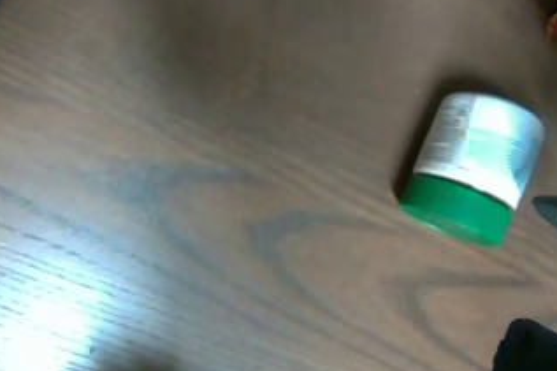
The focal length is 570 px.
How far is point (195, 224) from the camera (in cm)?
38.3
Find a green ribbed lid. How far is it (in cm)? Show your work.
Position in the image: (448, 206)
Endpoints: (406, 188), (506, 231)
Size in pixels = √((506 - 406)² + (231 - 188)²) = 109 px
Physical size ≈ 6.4 cm
Depth = focal length · physical size / size in pixels = 570 · 6.4 / 109 = 33.5 cm
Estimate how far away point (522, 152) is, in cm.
34.8
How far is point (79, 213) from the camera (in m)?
0.372
